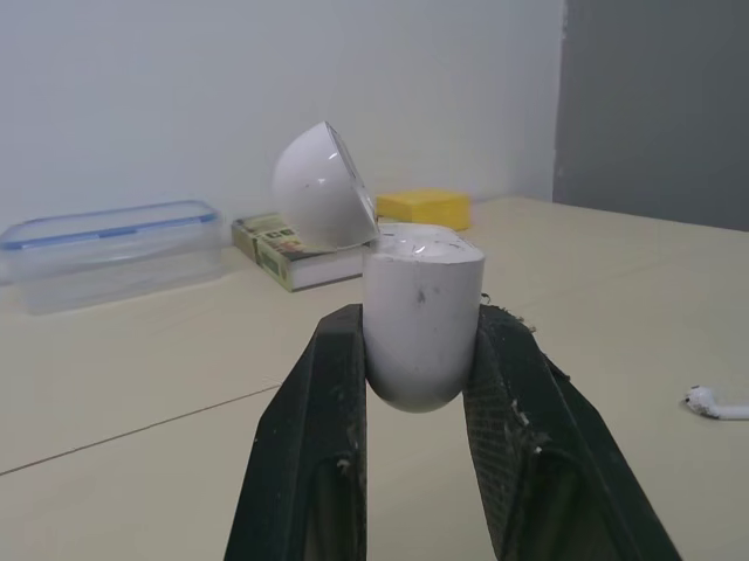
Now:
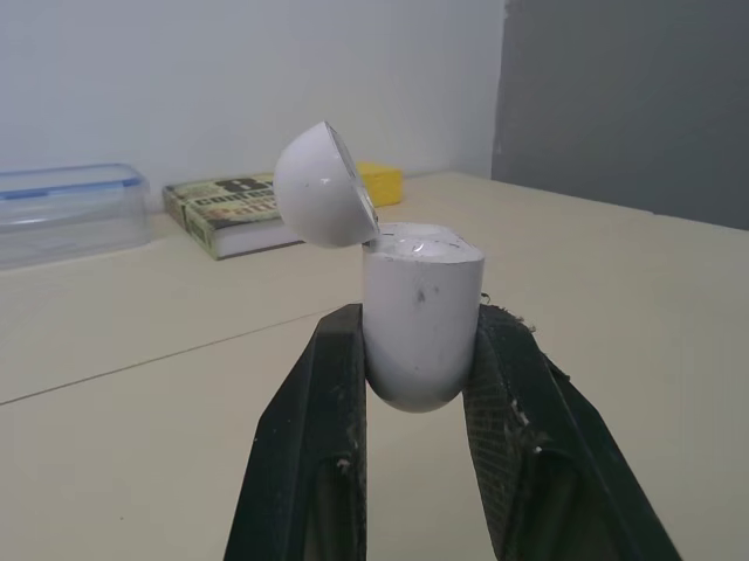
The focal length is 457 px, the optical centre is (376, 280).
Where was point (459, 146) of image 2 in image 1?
[519, 170]
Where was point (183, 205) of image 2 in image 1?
[254, 238]
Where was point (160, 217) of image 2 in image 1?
[230, 251]
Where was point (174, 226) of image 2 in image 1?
[245, 259]
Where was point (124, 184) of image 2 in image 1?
[201, 219]
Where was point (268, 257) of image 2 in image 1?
[340, 288]
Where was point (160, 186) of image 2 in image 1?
[232, 220]
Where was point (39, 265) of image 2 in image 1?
[124, 300]
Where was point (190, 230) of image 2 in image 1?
[261, 263]
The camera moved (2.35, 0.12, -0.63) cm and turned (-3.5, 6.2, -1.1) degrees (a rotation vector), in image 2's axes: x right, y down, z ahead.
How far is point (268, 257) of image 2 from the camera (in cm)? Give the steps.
Match in image 1: (340, 288)
Lens distortion: small
Without the rotation = (340, 288) rotated by (3.5, -6.2, 1.1) degrees = (290, 259)
Shift in x = 290 - 268 = 22 px
Pixels from centre = 290 - 376 = -86 px
Depth = (focal length * move right - pixels from centre * move ahead) / shift = (457 * 2.35 - (-86) * (-0.63)) / 22 = (1073.95 - 54.18) / 22 = 1019.77 / 22 = 46.4 cm
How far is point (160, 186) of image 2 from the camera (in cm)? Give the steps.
Match in image 1: (232, 220)
Lens distortion: small
Without the rotation = (232, 220) rotated by (3.5, -6.2, 1.1) degrees = (175, 185)
Shift in x = 175 - 160 = 15 px
Pixels from centre = 175 - 376 = -201 px
Depth = (focal length * move right - pixels from centre * move ahead) / shift = (457 * 2.35 - (-201) * (-0.63)) / 15 = (1073.95 - 126.63) / 15 = 947.32 / 15 = 63.2 cm
